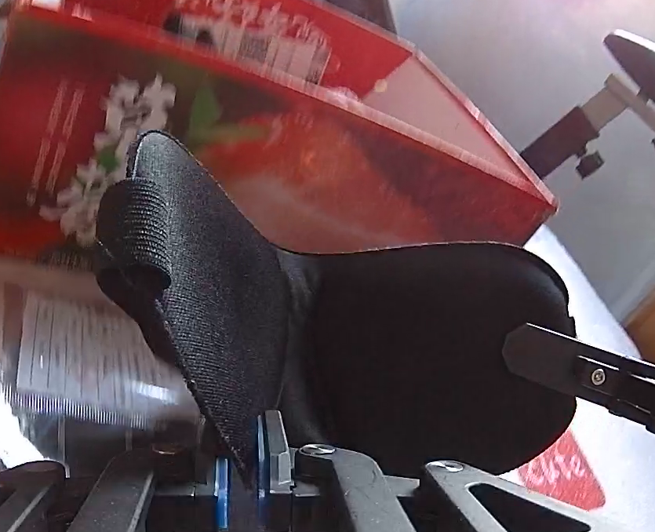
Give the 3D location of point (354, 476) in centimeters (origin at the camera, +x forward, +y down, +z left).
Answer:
(9.5, 3.5, -0.5)

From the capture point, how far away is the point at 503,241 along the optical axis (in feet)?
1.124

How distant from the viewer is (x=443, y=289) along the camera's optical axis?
219mm

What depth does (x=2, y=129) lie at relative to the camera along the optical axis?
21.3 centimetres

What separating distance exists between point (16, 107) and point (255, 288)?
0.455 ft

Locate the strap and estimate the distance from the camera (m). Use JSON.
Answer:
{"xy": [132, 238], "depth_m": 0.109}

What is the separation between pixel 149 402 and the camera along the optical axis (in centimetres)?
21.2

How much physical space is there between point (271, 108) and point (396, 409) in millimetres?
133

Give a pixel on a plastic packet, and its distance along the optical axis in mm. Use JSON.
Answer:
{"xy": [63, 365], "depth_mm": 200}

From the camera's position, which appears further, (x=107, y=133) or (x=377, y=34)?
(x=377, y=34)

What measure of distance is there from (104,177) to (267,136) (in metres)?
0.074

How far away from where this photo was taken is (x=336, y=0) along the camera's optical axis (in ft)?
3.622

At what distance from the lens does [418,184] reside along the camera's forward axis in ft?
0.968

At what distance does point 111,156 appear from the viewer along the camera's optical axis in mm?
237

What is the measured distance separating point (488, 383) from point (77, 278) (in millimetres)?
171

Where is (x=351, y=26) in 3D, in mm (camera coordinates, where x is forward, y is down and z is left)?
(461, -198, -25)

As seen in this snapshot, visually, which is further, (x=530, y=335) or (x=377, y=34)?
(x=377, y=34)

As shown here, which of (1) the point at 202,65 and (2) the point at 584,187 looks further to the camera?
(2) the point at 584,187

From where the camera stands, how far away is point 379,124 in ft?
0.868
